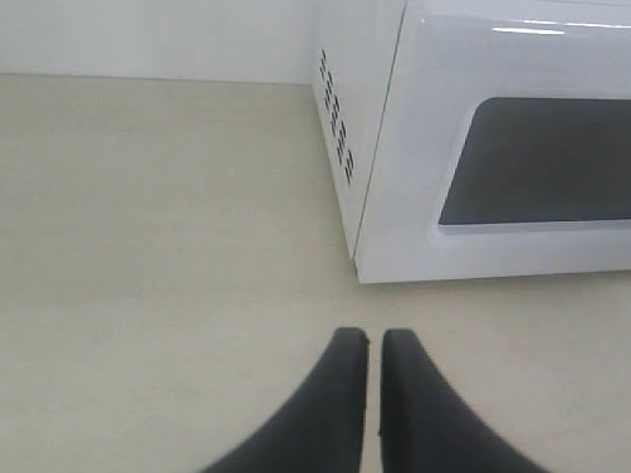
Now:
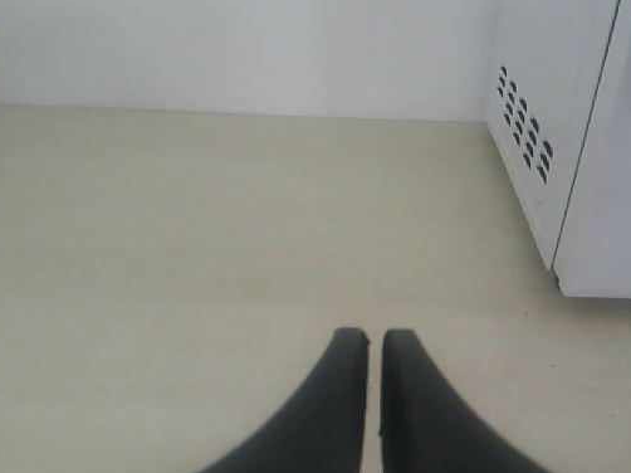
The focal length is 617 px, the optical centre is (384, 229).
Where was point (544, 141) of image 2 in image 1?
[348, 149]
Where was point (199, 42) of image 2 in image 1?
[8, 7]
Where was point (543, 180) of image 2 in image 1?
[348, 181]
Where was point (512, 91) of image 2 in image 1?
[329, 81]
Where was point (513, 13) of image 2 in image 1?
[328, 5]
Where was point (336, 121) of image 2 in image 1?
[165, 84]
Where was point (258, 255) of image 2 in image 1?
[93, 252]
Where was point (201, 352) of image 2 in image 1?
[47, 358]
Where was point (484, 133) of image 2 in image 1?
[309, 99]
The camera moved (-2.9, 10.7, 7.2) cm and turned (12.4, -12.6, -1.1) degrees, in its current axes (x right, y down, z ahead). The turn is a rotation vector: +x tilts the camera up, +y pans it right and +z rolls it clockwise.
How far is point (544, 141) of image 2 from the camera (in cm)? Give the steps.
Match in image 1: (348, 149)
Lens distortion: small
Without the rotation = (348, 149) rotated by (-12.4, 12.6, 1.1) degrees = (485, 284)
Shift in y = 284 - 141 = 143 px
Pixels from centre = 284 - 229 = 55 px
Depth = (focal length * move down - pixels from centre * move ahead) / shift = (617 * 10.7 - 55 * 7.2) / 143 = (6601.9 - 396) / 143 = 6205.9 / 143 = 43.4 cm
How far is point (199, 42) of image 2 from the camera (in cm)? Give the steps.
Match in image 1: (8, 7)
Lens distortion: small
Without the rotation = (8, 7) rotated by (-12.4, 12.6, 1.1) degrees = (190, 158)
Shift in y = 158 - 42 = 116 px
Pixels from centre = 158 - 229 = -71 px
Depth = (focal length * move down - pixels from centre * move ahead) / shift = (617 * 10.7 - (-71) * 7.2) / 116 = (6601.9 - (-511.2)) / 116 = 7113.1 / 116 = 61.3 cm
